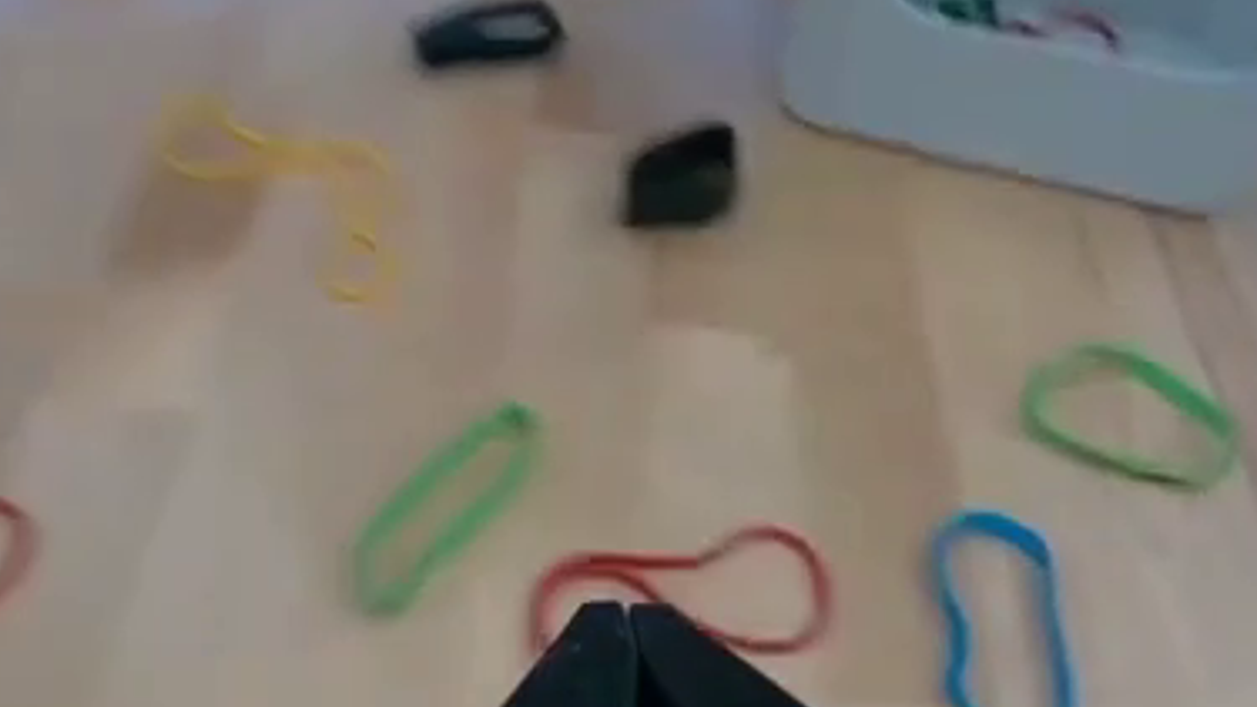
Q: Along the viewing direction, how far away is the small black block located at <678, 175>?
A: 0.379 metres
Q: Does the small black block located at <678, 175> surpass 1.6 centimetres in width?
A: yes
